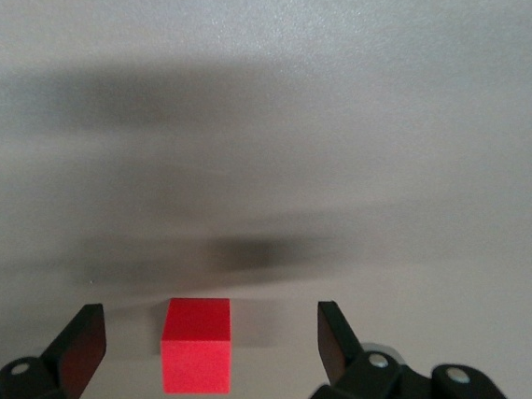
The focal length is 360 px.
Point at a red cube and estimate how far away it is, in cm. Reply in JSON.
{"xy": [197, 333], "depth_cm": 18.7}
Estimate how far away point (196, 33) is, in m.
0.166
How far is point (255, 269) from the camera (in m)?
0.206
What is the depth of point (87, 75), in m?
0.170
